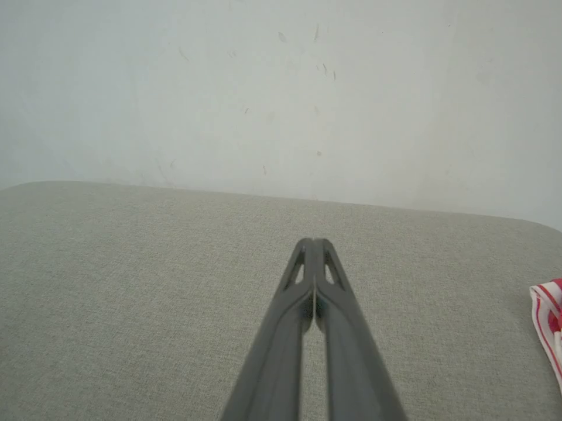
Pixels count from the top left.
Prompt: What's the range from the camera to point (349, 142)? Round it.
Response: ~59 centimetres

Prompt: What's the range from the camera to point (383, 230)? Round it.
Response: ~39 centimetres

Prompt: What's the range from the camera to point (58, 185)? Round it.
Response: ~65 centimetres

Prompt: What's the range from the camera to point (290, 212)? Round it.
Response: ~46 centimetres

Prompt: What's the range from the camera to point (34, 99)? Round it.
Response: ~77 centimetres

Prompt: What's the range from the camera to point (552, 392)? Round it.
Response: ~18 centimetres

